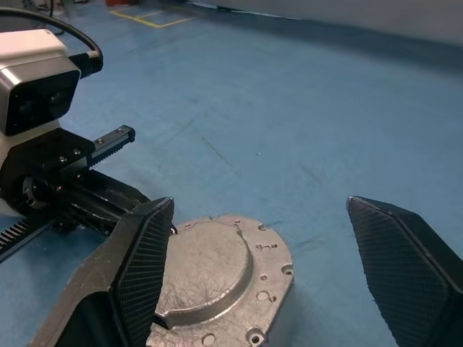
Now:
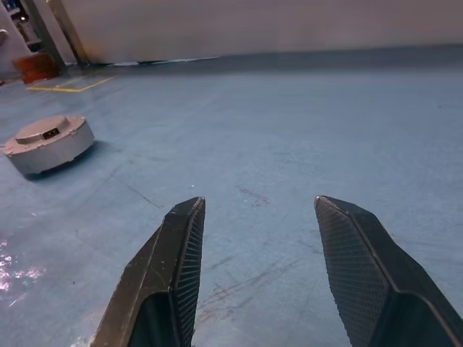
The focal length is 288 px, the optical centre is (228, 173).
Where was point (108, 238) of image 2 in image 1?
[185, 180]
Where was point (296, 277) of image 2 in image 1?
[333, 251]
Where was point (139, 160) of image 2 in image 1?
[214, 116]
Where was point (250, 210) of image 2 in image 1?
[306, 187]
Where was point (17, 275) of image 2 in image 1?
hidden
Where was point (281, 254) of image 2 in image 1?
[324, 230]
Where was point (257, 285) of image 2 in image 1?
[301, 248]
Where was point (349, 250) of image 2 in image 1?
on the gripper
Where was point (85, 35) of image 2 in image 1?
out of view
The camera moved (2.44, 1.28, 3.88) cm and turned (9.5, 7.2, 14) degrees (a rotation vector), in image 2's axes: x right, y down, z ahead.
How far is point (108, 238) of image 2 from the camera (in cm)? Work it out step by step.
Same point in image 1: (185, 180)
Lens distortion: small
Corrected for the turn = (185, 180) rotated by (-9.5, -7.2, -14) degrees = (155, 244)
Shift in x = 155 - 108 = 47 px
Pixels from centre = 155 - 228 = -73 px
Depth = (focal length * move right - pixels from centre * move ahead) / shift = (288 * 2.44 - (-73) * 3.88) / 47 = (702.72 - (-283.24)) / 47 = 985.96 / 47 = 21.0 cm
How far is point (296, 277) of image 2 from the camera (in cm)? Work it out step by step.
Same point in image 1: (333, 251)
Lens distortion: small
Corrected for the turn = (333, 251) rotated by (-9.5, -7.2, -14) degrees = (320, 276)
Shift in x = 320 - 296 = 24 px
Pixels from centre = 320 - 228 = 92 px
Depth = (focal length * move right - pixels from centre * move ahead) / shift = (288 * 2.44 - 92 * 3.88) / 24 = (702.72 - 356.96) / 24 = 345.76 / 24 = 14.4 cm
